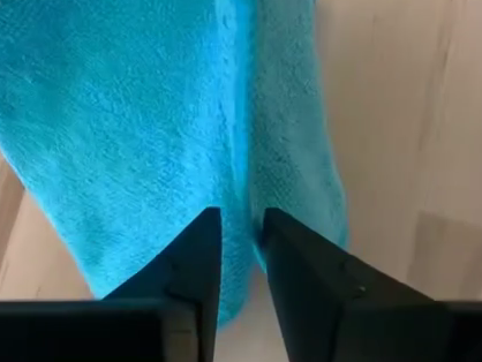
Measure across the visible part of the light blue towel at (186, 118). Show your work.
Real span ~ 13.0 cm
Endpoints: (0, 147), (320, 98)
Span in pixels = sqrt((320 - 0)**2 + (147 - 98)**2) = 324 px
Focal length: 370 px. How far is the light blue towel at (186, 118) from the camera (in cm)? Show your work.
Distance from the camera = focal length * real span / span in pixels = 370 * 13.0 / 324 = 14.8 cm
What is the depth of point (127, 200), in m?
0.151
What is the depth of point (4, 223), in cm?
18.7
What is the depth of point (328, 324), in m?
0.062
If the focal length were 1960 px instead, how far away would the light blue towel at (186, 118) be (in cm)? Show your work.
Distance from the camera = focal length * real span / span in pixels = 1960 * 13.0 / 324 = 78.6 cm
